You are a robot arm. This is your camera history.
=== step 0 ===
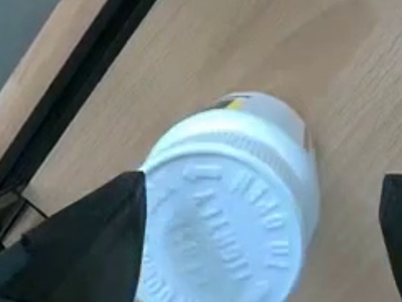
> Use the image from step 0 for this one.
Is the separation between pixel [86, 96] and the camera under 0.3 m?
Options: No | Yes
Yes
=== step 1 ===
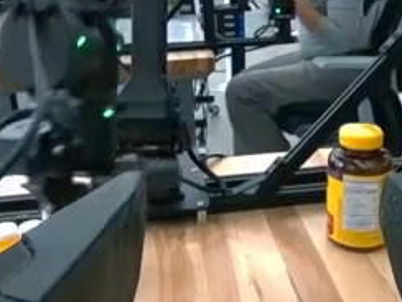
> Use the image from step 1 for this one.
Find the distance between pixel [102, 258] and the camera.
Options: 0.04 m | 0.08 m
0.08 m
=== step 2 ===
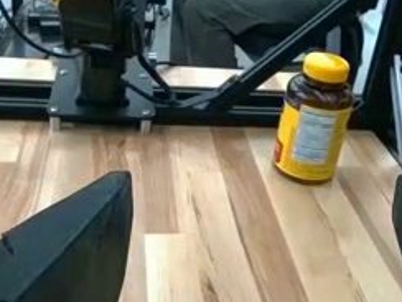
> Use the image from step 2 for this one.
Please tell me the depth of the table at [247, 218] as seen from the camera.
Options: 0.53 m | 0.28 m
0.53 m
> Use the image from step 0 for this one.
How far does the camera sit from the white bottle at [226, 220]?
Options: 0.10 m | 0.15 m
0.10 m
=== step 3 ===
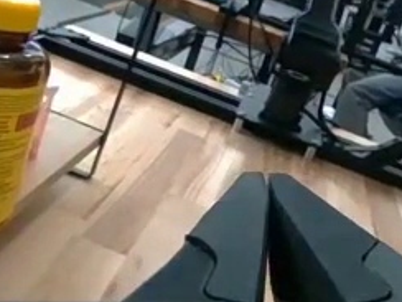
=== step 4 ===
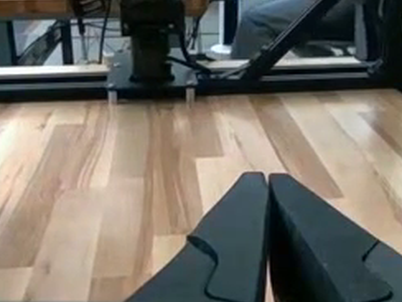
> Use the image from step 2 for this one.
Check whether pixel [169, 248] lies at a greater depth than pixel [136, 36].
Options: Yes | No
No
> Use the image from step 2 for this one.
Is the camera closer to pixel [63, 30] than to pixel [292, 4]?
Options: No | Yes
Yes
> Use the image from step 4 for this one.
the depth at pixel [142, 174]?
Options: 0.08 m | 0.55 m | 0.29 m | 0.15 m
0.55 m
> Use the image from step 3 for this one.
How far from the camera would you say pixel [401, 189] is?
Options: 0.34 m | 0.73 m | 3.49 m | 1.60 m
0.73 m
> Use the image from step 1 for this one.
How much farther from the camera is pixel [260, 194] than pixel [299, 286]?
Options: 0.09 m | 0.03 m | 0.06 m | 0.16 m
0.16 m
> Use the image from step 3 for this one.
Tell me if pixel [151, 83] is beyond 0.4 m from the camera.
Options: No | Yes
Yes
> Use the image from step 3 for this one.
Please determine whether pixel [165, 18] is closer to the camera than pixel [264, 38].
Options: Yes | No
No
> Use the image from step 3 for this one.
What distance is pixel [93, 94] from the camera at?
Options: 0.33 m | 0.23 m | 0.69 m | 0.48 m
0.69 m
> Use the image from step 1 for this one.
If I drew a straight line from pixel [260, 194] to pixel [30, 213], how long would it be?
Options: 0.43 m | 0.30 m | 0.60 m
0.30 m
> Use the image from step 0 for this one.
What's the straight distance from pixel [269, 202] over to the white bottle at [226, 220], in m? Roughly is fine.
0.01 m
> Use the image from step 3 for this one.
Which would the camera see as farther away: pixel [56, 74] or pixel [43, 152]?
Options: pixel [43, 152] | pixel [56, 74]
pixel [56, 74]
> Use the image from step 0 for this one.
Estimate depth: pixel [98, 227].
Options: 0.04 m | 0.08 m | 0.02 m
0.08 m
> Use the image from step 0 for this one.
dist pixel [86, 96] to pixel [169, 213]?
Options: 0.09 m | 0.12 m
0.12 m
